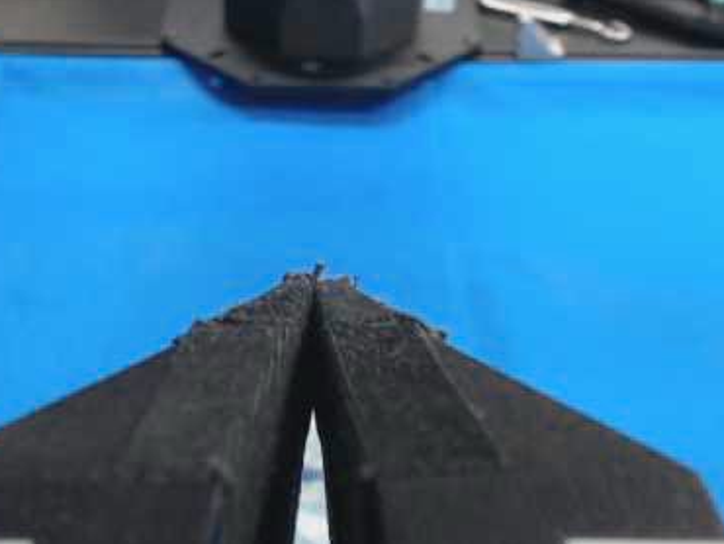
**Question:** Need depth of pixel 345,165 from the camera. Say it as you would aloud.
**Answer:** Seventy-one centimetres.

**Question:** Need depth of pixel 711,421 from the camera. Say it as you would aloud.
**Answer:** Twelve centimetres.

**Question:** Need depth of pixel 415,194 from the camera. Say it as you would aloud.
**Answer:** Sixty-nine centimetres.

**Question:** Need depth of pixel 247,12 from the camera. Say it as you would aloud.
**Answer:** Seventy-eight centimetres.

**Question:** Need depth of pixel 104,139 from the camera. Say it as you would aloud.
**Answer:** Seventy-two centimetres.

**Question:** Need depth of pixel 30,157 from the camera. Say it as you would aloud.
**Answer:** Seventy centimetres.

**Question:** For this image, determine the depth of pixel 603,229. Say it as you would aloud.
**Answer:** Sixty-six centimetres.

**Question:** How far would I have to move to get from pixel 345,165 to pixel 711,421 in a straight line? Say it as you would aloud.
**Answer:** Sixty centimetres.

